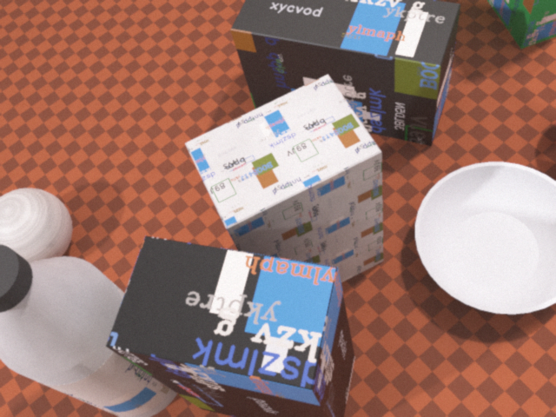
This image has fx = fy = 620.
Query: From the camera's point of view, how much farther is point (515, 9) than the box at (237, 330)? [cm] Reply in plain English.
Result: By about 24.4 centimeters.
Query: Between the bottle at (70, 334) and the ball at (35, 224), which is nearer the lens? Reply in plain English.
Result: That's the bottle.
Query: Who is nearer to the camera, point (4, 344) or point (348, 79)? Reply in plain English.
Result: Point (4, 344), by the look of it.
